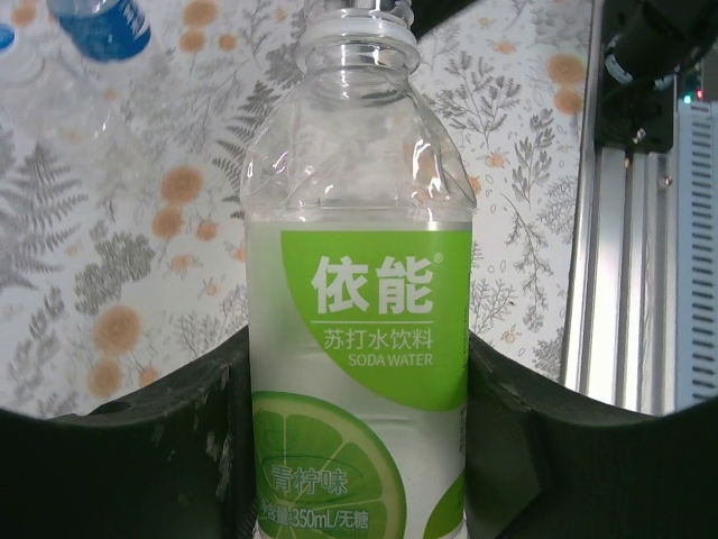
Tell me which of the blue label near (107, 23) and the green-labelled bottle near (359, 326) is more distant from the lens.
blue label
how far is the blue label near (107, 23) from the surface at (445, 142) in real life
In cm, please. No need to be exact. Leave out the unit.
37
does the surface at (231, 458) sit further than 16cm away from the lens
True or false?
false
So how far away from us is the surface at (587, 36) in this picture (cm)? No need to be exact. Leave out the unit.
47
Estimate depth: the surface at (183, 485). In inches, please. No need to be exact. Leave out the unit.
3
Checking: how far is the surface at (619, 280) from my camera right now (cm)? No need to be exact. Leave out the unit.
39
